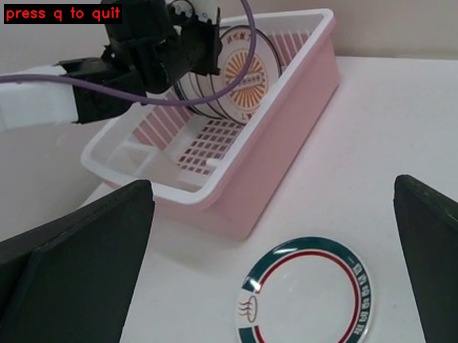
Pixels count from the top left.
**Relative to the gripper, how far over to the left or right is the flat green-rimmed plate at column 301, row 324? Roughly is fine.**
right: 1 inch

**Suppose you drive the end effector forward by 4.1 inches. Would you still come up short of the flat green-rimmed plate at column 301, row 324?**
nope

